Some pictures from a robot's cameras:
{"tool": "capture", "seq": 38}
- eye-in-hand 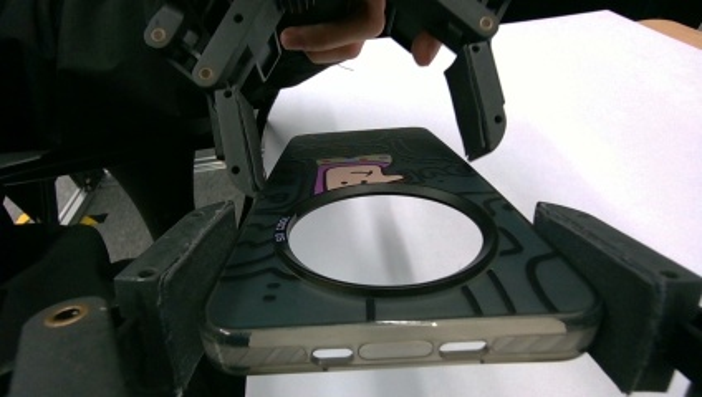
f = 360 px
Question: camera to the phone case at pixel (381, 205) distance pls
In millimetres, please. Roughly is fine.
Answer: 268

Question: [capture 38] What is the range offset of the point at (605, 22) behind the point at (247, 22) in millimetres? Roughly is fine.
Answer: 381

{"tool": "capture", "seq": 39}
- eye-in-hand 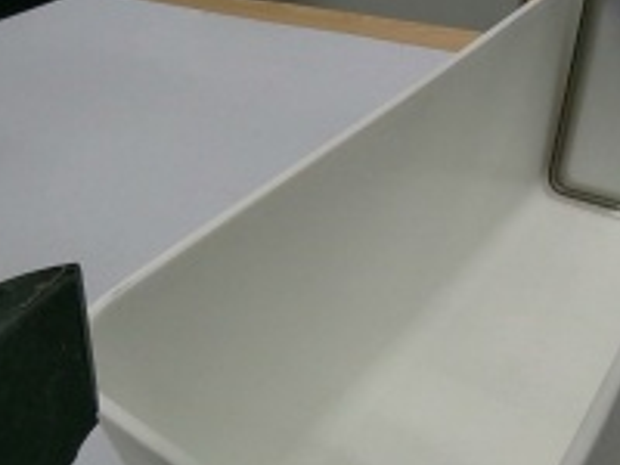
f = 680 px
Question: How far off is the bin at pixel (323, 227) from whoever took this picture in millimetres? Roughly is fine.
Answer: 194

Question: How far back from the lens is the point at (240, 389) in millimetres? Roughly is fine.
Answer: 185

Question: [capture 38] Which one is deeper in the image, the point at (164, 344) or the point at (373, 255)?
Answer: point at (373, 255)

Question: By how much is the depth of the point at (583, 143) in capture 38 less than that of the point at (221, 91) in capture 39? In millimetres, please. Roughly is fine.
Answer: 168

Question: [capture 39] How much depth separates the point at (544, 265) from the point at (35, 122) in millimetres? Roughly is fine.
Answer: 195

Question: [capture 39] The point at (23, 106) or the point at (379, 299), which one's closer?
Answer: point at (379, 299)

